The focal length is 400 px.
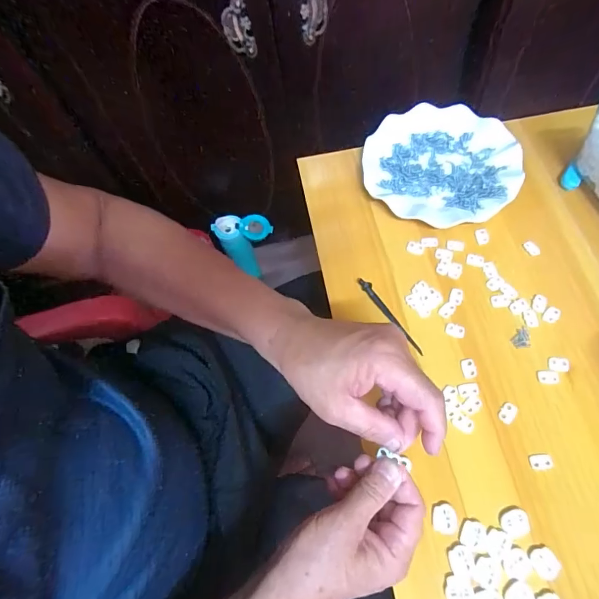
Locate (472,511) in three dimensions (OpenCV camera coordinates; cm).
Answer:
(15.0, 18.3, 31.1)

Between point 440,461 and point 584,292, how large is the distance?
0.241m

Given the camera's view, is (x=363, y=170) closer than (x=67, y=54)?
Yes

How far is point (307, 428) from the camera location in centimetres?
48.4

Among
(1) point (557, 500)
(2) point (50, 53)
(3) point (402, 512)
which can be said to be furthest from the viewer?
(2) point (50, 53)

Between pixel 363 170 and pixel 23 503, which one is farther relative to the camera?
pixel 363 170

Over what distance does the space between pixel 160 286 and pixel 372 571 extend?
273 mm

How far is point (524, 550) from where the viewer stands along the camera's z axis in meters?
0.289

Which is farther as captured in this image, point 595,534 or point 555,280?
point 555,280

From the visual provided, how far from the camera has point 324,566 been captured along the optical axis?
240 mm

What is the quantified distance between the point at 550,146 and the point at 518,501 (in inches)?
16.85

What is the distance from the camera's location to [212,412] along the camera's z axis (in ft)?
1.524

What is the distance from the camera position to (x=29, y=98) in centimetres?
61.5

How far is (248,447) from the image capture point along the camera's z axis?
0.462m

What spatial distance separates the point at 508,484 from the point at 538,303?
0.187 metres

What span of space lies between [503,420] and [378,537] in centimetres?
16.9

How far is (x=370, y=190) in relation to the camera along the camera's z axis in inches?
18.48

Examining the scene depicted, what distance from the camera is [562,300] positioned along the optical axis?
15.37 inches

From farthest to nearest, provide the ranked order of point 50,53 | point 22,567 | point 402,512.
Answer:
point 50,53 → point 402,512 → point 22,567

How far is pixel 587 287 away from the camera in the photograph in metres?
0.398

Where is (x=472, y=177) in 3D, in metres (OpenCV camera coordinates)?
(0.212, -0.145, 0.473)

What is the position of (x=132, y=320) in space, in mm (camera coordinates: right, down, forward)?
(-192, 28, 487)

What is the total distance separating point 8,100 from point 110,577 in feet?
2.017
